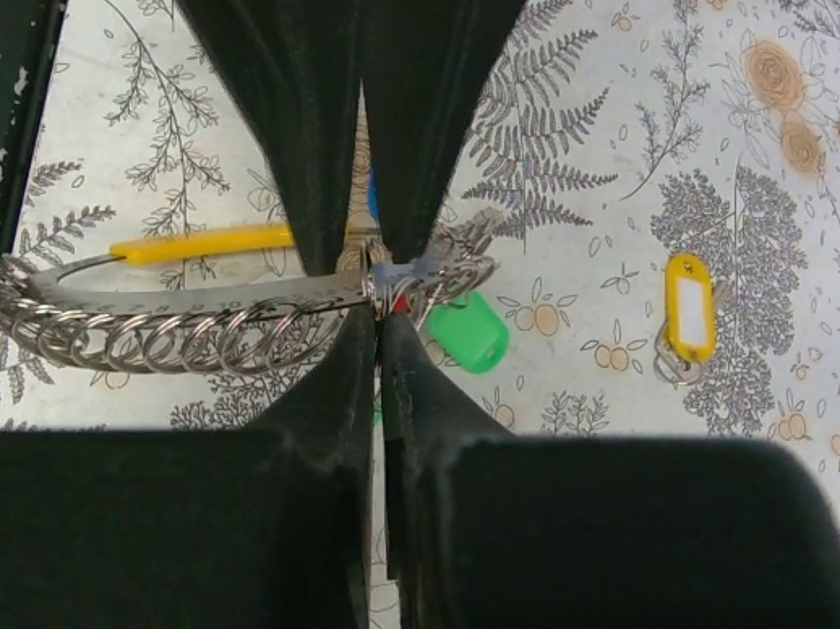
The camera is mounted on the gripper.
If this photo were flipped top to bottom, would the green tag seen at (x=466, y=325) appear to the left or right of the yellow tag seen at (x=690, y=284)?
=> left
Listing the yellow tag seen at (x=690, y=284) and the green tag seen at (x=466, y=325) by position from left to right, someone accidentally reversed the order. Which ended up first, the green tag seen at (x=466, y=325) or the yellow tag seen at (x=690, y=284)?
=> the yellow tag
